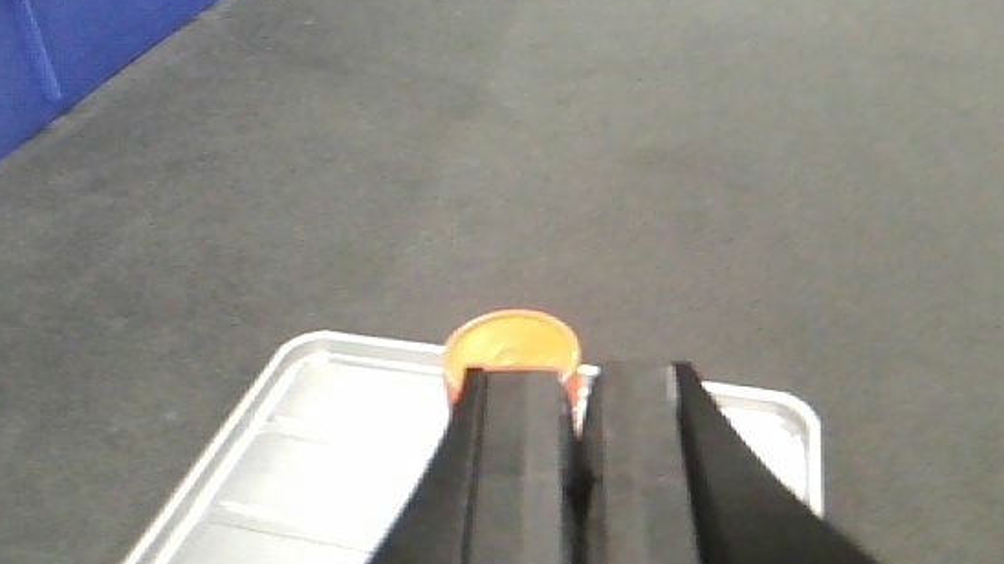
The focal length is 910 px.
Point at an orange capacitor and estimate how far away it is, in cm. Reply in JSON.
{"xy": [512, 341], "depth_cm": 31.1}
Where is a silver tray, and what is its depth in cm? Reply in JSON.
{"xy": [257, 520], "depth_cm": 34.5}
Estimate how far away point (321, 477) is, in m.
0.36
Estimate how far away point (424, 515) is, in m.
0.08
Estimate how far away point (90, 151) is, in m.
0.58
